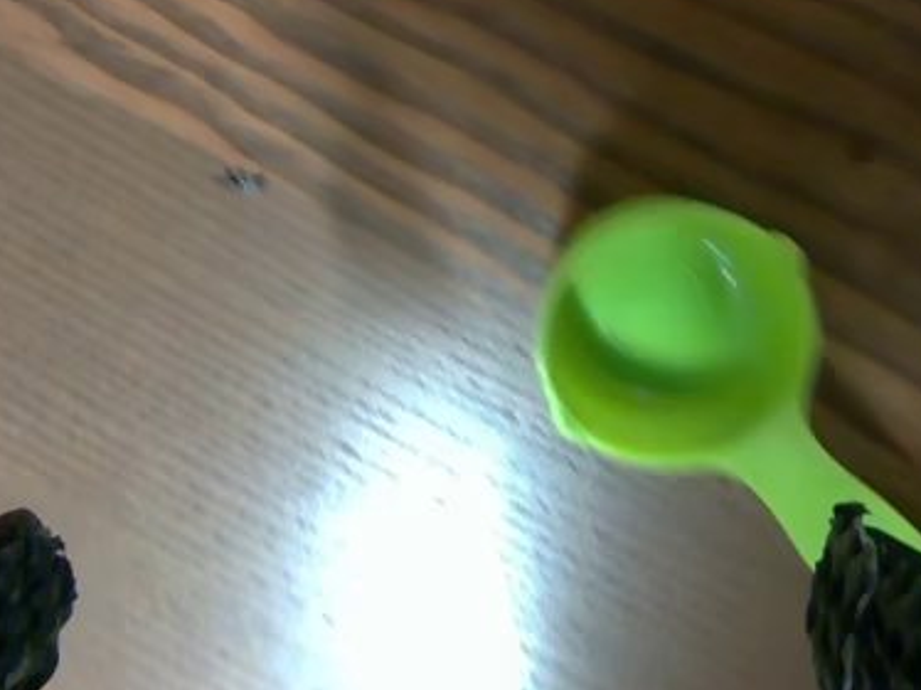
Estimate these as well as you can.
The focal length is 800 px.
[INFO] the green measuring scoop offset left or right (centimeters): 4.1 to the right
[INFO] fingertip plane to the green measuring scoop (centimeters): 5.3
